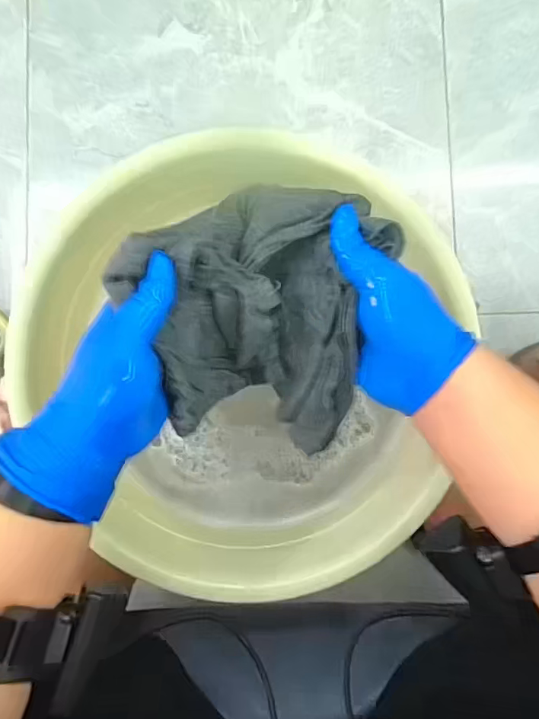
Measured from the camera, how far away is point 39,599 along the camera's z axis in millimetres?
273

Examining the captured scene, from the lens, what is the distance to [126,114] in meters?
0.910

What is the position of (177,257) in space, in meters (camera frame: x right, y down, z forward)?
(-0.059, -0.065, 0.287)

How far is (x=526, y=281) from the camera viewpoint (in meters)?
0.907

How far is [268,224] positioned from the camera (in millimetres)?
317

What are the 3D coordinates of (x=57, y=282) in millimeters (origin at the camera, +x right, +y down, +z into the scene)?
(-198, -72, 419)

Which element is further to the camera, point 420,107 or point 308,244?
point 420,107

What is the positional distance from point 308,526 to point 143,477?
0.186 m

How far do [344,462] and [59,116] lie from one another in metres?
0.886

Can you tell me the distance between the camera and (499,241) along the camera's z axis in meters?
0.909

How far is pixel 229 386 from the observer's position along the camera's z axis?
1.276 ft

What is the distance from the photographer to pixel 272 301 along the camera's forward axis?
0.332 meters

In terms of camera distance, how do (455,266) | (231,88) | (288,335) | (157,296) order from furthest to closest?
(231,88)
(455,266)
(288,335)
(157,296)

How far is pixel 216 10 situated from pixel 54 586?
3.503 ft

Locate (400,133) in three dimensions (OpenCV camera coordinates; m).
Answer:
(0.267, -0.462, 0.919)

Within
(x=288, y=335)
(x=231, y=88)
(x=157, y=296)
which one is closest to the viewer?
(x=157, y=296)

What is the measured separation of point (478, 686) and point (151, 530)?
12.63 inches

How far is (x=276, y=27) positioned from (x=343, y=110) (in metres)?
0.223

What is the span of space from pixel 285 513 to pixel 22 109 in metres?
0.936

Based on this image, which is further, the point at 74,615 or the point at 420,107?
the point at 420,107

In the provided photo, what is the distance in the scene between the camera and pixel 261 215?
0.319 metres

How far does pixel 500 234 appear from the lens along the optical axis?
91.2 centimetres

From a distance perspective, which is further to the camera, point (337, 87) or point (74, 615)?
point (337, 87)
